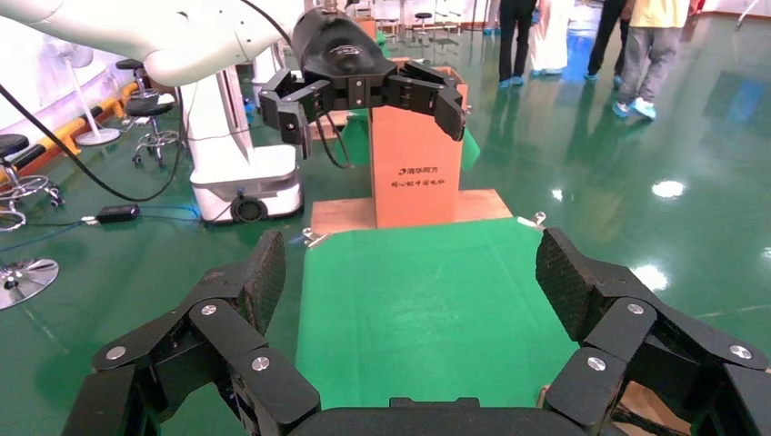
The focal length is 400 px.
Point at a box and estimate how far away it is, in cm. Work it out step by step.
Pixel: (415, 153)
Endpoints: (372, 167), (459, 167)
Size in the image = 459 - 372 = 87 px
Physical size ≈ 42.2 cm
Depth = focal length × physical size / size in the image = 400 × 42.2 / 87 = 194.0 cm
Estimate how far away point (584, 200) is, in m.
2.281
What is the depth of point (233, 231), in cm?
230.3
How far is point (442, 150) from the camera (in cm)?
185.4
